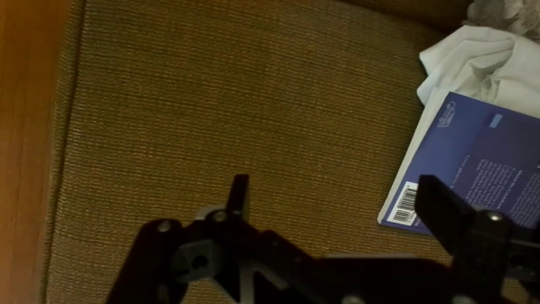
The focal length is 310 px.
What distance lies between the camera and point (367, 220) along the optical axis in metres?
0.340

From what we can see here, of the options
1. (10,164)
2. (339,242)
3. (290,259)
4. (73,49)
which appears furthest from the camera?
(10,164)

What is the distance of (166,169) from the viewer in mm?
302

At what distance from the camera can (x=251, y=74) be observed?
29.7 cm

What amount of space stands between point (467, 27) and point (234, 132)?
25.1 centimetres

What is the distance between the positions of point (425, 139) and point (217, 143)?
0.206 metres

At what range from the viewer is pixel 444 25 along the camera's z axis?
1.104 feet

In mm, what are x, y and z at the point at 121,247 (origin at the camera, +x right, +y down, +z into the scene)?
(-152, 95, 310)

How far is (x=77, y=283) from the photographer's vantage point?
1.021ft

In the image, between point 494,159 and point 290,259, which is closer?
point 290,259

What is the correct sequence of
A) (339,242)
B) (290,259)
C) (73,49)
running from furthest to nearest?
(339,242) → (73,49) → (290,259)

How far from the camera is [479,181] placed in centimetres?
33.0

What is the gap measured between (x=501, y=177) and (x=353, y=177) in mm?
159

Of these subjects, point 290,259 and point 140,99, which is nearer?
point 290,259

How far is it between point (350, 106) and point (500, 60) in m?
0.153

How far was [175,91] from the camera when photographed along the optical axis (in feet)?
0.957

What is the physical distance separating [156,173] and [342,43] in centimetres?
22.4

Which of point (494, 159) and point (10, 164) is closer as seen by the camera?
point (494, 159)

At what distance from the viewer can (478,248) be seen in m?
0.091

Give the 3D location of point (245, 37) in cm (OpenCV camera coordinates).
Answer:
(-2.6, -10.9, 29.3)

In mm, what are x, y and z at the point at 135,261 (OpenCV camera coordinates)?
(-40, 32, 91)

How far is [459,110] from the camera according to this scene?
0.302 metres

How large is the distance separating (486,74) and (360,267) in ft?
1.076
